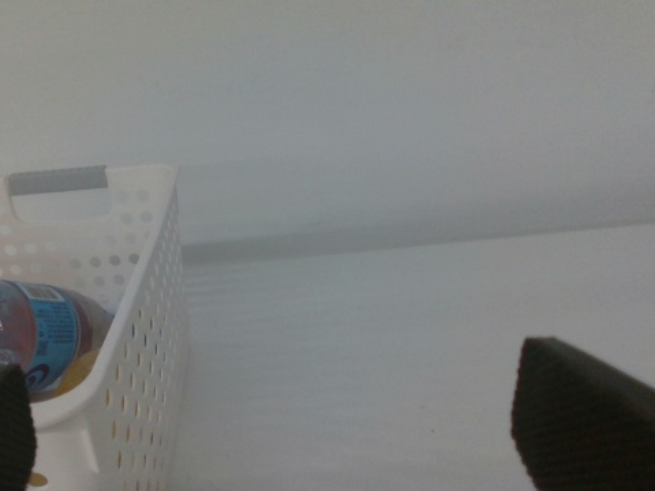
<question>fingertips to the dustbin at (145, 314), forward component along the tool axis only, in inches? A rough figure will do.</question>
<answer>7 inches</answer>
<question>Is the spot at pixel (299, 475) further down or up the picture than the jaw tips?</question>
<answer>down</answer>
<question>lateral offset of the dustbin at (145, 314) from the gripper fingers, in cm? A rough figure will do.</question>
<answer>left: 5 centimeters</answer>
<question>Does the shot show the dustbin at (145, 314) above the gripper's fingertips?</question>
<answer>yes</answer>
